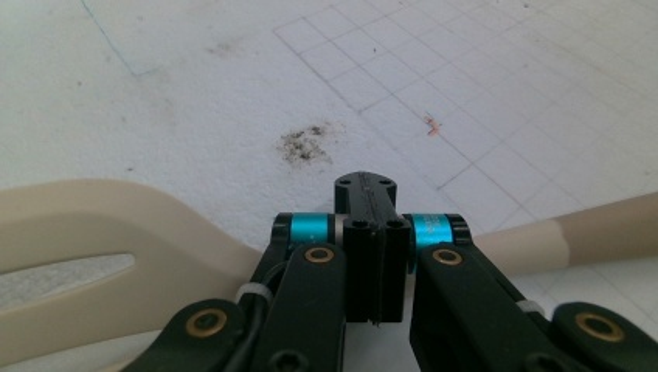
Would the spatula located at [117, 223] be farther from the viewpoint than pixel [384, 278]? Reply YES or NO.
YES.
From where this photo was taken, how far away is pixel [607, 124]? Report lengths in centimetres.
The camera is 14.9 centimetres from pixel [607, 124].
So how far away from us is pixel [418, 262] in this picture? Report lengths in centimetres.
I'd estimate 6.8 centimetres.
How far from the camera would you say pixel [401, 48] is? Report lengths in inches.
The depth is 6.8 inches.
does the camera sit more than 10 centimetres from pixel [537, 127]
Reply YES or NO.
YES.
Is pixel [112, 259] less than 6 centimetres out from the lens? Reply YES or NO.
NO.
